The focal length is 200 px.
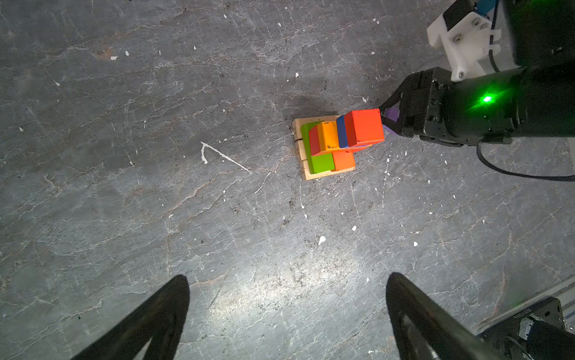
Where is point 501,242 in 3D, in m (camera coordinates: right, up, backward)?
(0.390, -0.107, -0.376)

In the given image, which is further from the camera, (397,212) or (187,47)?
(397,212)

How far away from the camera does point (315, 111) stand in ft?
0.94

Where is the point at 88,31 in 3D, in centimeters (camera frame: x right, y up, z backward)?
(-22.0, 15.2, -22.0)

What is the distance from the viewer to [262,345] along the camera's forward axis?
0.850 ft

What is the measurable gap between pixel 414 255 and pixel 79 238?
0.43 metres

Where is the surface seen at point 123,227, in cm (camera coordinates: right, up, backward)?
(-17.7, -4.8, -22.5)

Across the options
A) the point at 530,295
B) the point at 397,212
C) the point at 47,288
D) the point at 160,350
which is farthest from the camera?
the point at 530,295

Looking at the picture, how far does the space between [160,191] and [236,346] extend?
0.627ft

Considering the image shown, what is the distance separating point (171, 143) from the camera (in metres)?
0.24

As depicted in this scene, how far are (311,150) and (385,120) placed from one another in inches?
5.26

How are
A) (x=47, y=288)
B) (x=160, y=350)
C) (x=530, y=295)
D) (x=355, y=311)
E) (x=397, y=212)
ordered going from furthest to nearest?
(x=530, y=295) → (x=397, y=212) → (x=355, y=311) → (x=47, y=288) → (x=160, y=350)

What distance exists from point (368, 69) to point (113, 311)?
0.43m

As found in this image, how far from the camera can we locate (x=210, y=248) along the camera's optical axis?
24.7 cm

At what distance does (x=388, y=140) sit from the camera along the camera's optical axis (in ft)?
1.04

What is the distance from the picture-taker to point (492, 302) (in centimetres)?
36.4

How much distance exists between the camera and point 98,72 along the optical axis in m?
0.22

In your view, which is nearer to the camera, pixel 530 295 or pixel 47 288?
pixel 47 288

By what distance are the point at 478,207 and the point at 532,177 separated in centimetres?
16.6

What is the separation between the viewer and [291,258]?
272mm

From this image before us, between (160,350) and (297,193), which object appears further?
(297,193)

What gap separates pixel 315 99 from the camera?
0.29 metres

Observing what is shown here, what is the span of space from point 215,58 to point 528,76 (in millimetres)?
305
